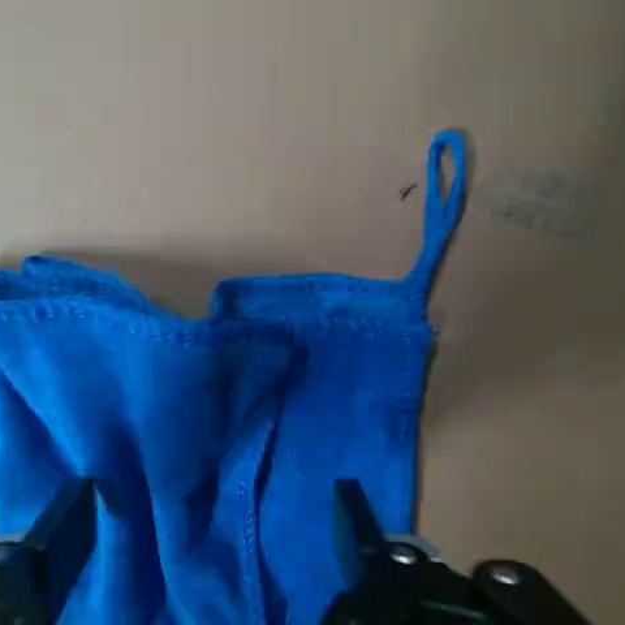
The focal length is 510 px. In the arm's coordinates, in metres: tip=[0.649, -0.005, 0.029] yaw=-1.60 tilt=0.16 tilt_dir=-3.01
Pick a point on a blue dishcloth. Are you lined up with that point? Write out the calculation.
Blue dishcloth: at (205, 429)
Going straight down, the gripper lands at: (218, 479)
Offset right in the image: about -0.004 m
Offset up in the image: about 0.022 m
Image right, in the arm's axes = (cos(yaw), sin(yaw)) = (cos(-1.60), sin(-1.60)) = (-0.029, -1.000)
Image up, in the arm's axes = (-sin(yaw), cos(yaw)) = (1.000, -0.029)
Move = offset right * image right + offset up * image up = -0.004 * (-0.029, -1.000) + 0.022 * (1.000, -0.029) = (0.022, 0.003) m
Goal = tip + move = (0.649, -0.005) + (0.022, 0.003) = (0.671, -0.002) m
Length of the move = sqrt(0.022^2 + 0.003^2) = 0.022 m
Lined up (within 0.02 m)? 0.022 >= 0.02, so no
